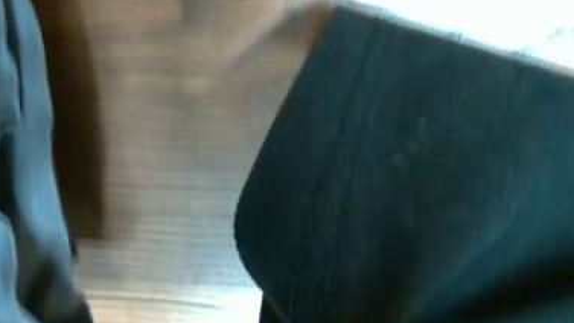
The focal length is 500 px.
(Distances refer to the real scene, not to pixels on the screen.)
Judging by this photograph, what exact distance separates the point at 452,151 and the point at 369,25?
0.054m

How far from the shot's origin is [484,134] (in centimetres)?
17.4

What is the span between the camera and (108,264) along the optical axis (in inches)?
8.64

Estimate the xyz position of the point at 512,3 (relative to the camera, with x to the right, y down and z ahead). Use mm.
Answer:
(78, -54, 166)

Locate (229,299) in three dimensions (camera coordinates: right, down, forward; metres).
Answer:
(-0.025, 0.062, 0.221)

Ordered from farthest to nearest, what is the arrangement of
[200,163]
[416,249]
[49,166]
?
[200,163] > [416,249] > [49,166]

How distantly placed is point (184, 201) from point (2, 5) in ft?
0.298

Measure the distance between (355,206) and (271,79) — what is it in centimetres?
5.5

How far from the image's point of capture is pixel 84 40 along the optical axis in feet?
0.610

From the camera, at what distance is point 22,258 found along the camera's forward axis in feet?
0.508

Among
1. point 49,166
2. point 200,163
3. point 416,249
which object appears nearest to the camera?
point 49,166

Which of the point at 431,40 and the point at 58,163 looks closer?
the point at 431,40

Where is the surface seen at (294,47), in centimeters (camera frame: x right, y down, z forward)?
(0.3, -4.0, 18.0)

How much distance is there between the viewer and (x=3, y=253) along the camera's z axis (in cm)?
14.8

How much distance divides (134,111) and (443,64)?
0.115 m

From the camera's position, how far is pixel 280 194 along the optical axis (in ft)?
0.618

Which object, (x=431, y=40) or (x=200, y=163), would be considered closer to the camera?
(x=431, y=40)

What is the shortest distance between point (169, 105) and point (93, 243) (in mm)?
71

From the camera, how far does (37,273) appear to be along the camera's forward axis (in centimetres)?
16.1

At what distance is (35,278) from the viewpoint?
161 millimetres

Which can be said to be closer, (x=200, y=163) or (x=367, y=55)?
(x=367, y=55)

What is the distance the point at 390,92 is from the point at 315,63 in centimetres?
2.8

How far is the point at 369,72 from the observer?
17.6 cm
